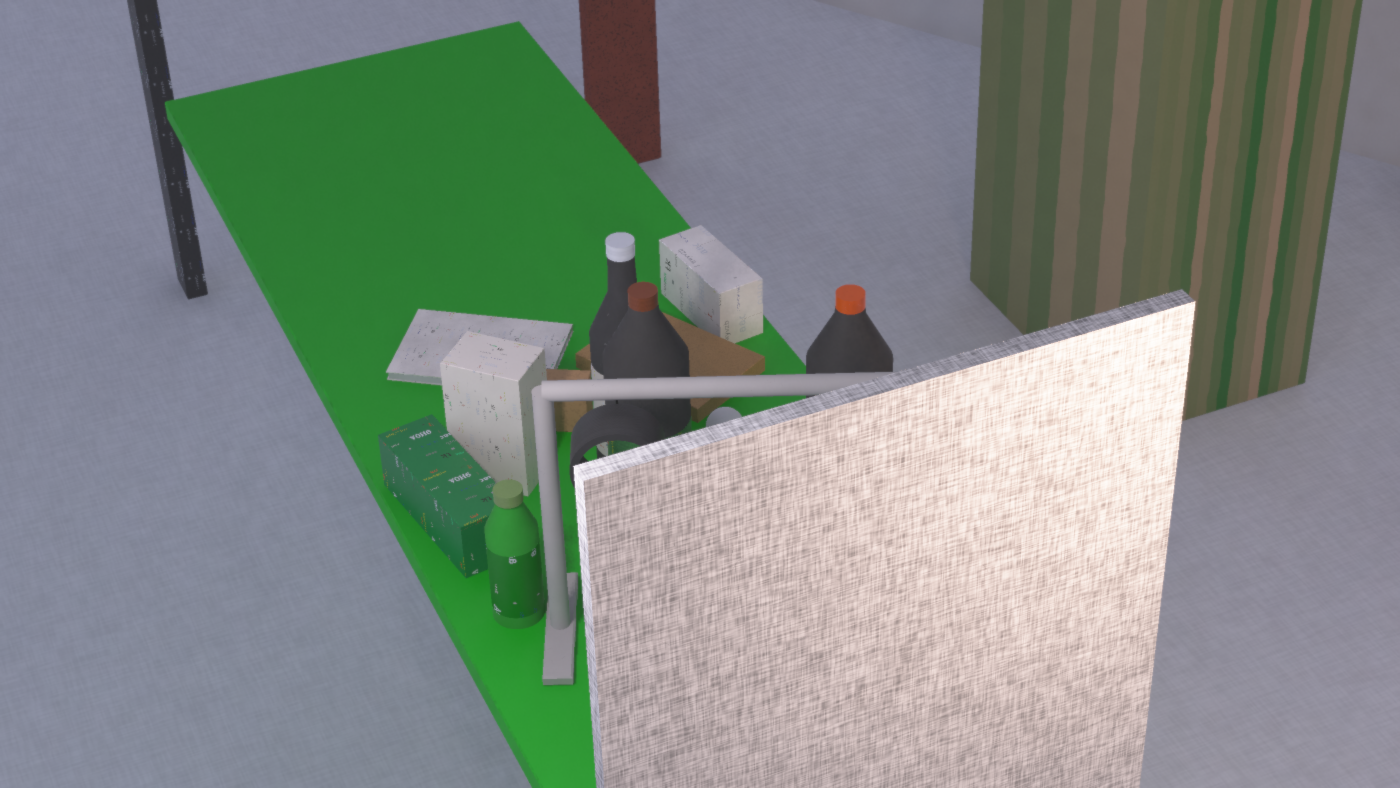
Need depth of the bottle at 514,559 from the camera.
=> 246 cm.
What is the depth value of the box at 711,285?
=> 287 cm.
Please verify whether the lens is less than 320 cm from the point at 754,265. Reply YES or NO.
=> NO.
The point at 720,638 is how far from the camera?
=> 202 cm.
